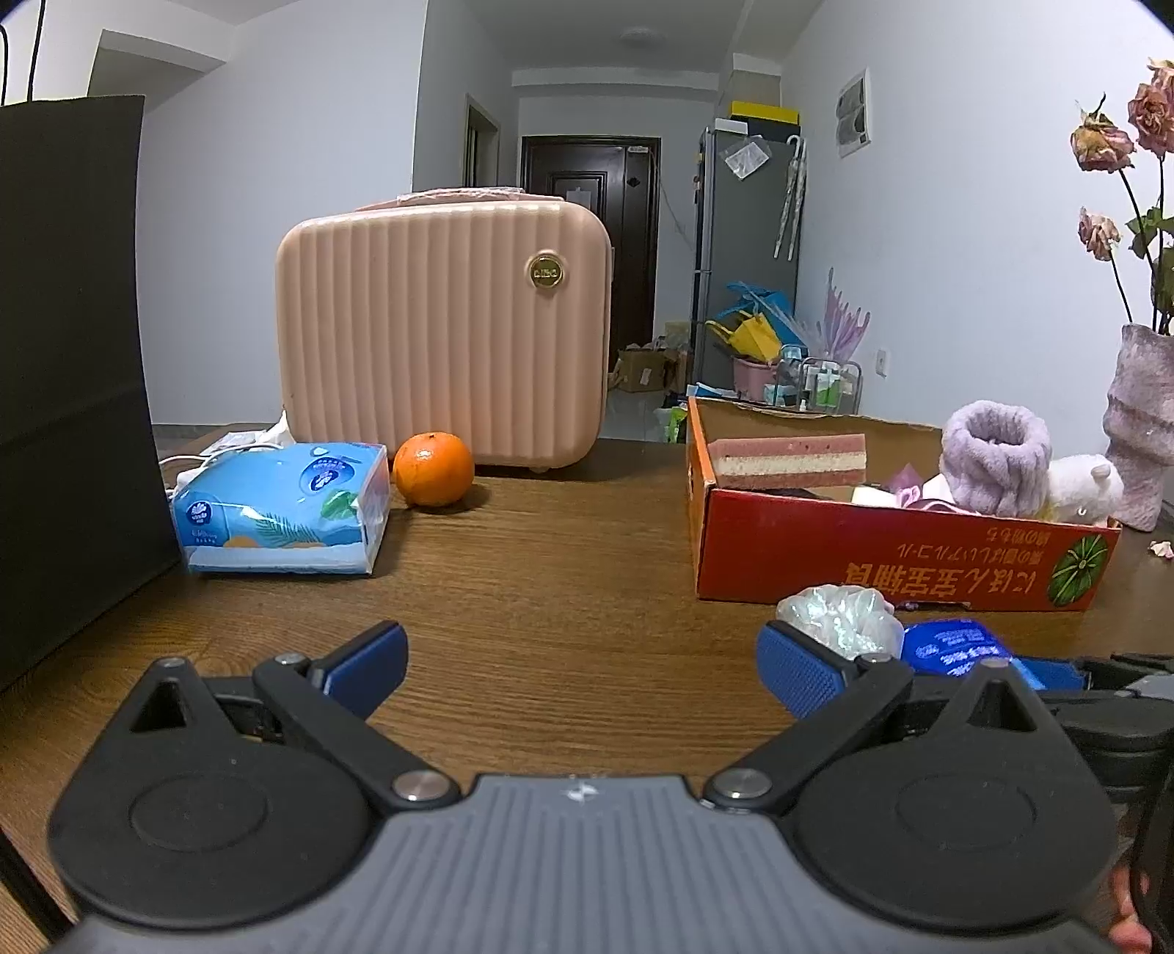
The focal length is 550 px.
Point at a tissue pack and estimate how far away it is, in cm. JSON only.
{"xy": [303, 508], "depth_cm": 29.9}
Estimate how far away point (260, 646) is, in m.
0.250
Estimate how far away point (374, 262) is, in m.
0.410
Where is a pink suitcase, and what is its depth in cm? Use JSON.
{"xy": [450, 310], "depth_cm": 42.4}
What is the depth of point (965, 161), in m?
1.005
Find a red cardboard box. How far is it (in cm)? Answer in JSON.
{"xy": [760, 548], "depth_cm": 29.3}
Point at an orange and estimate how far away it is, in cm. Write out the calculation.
Position in the image: (434, 465)
Endpoints: (433, 432), (433, 506)
Span in pixels = 506 − 432 = 74 px
Real span ≈ 5.7 cm
Depth = focal length × real span / span in pixels = 550 × 5.7 / 74 = 42.4 cm
